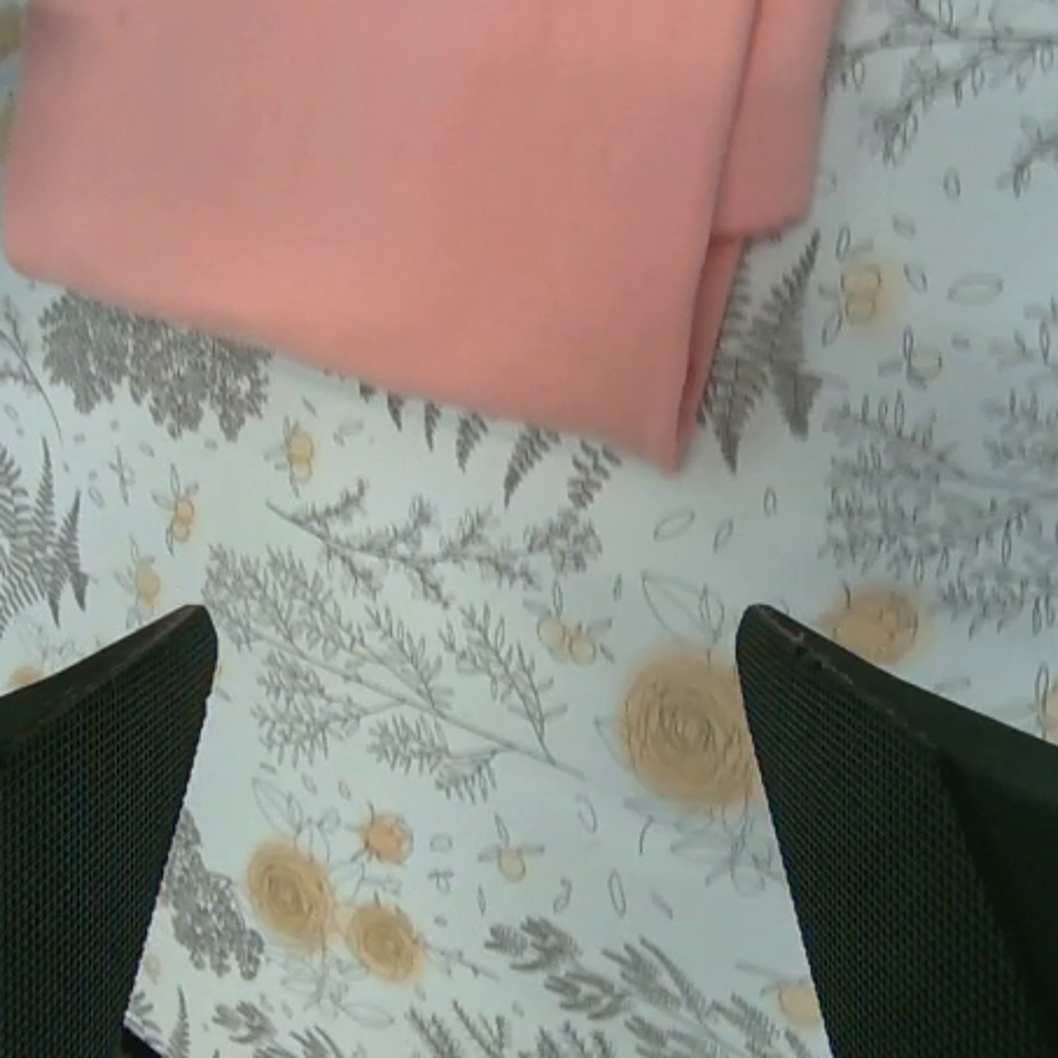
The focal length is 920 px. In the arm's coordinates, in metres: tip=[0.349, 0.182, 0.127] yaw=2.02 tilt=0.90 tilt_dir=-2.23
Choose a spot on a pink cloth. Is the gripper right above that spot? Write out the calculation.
Pink cloth: at (463, 171)
Where the gripper would land: (682, 545)
Offset right in the picture: about -0.048 m
Offset up in the picture: about 0.096 m
Picture right, in the arm's axes = (cos(yaw), sin(yaw)) = (cos(2.02), sin(2.02)) = (-0.434, 0.901)
Picture up, in the arm's axes = (-sin(yaw), cos(yaw)) = (-0.901, -0.434)
Move = offset right * picture right + offset up * picture up = -0.048 * (-0.434, 0.901) + 0.096 * (-0.901, -0.434) = (-0.066, -0.085) m
New position = tip + move = (0.349, 0.182) + (-0.066, -0.085) = (0.283, 0.097) m
Distance to move = sqrt((-0.066)^2 + (-0.085)^2) = 0.108 m
Lined up (within 0.02 m)? 0.108 >= 0.02, so no
